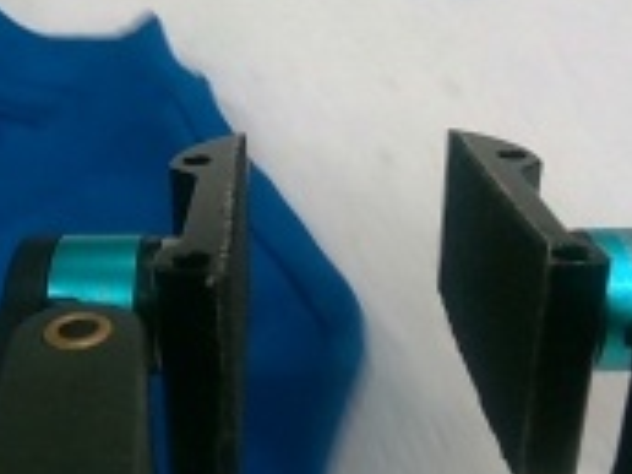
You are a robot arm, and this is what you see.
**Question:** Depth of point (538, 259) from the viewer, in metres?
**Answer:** approx. 0.081 metres

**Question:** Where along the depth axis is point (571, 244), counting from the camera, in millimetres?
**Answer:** approx. 80 millimetres

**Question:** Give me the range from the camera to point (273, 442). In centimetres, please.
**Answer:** approx. 13.4 centimetres

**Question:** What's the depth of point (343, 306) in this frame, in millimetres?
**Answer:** approx. 143 millimetres

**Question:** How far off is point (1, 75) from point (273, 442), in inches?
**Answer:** approx. 4.0 inches

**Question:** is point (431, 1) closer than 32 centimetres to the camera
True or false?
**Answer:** true

